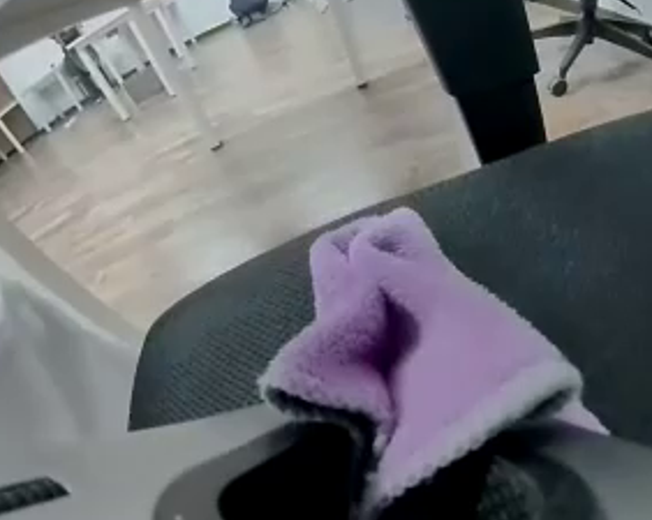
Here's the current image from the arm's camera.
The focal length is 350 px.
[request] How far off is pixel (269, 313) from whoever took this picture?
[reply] 0.155 metres, roughly.
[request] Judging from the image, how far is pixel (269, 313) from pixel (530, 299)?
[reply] Straight line: 0.107 metres.
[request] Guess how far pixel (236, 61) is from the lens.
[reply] Depth: 2.448 metres.
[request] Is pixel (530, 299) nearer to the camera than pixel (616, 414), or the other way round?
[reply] The closer one is pixel (616, 414).
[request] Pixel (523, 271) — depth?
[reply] 0.121 metres from the camera.
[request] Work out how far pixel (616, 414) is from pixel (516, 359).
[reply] 0.053 metres
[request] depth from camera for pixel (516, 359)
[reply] Its depth is about 0.075 metres.
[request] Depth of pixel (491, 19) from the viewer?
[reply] It's 0.129 metres away.
